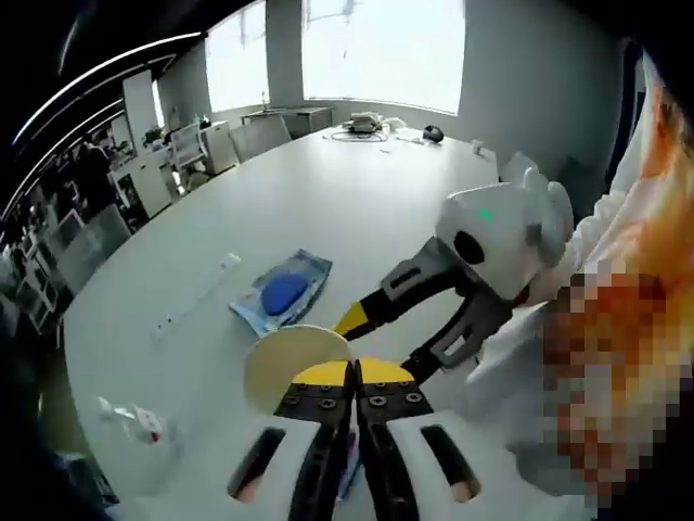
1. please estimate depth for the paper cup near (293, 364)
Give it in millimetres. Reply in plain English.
The depth is 123mm.
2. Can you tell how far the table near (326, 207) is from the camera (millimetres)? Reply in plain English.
Around 679mm.
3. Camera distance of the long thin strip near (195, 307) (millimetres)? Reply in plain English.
The depth is 409mm.
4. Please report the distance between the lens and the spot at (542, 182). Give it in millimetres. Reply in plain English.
Looks like 95mm.
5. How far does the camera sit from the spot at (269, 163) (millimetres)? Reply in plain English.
Close to 978mm.
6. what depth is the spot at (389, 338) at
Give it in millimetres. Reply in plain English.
Estimated at 382mm.
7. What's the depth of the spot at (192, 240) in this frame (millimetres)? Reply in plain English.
Depth: 573mm.
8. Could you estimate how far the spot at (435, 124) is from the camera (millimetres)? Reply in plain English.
1785mm.
